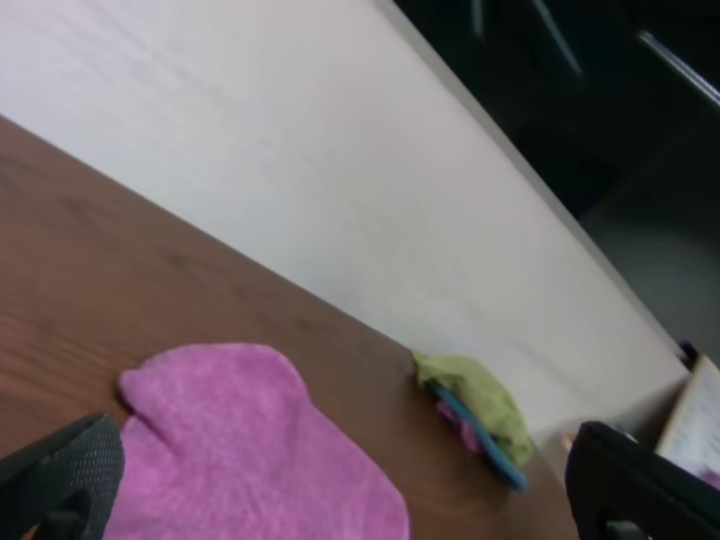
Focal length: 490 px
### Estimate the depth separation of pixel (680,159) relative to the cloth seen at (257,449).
~54.6 cm.

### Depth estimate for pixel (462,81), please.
~70.2 cm.

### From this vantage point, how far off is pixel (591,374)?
~125.5 cm.

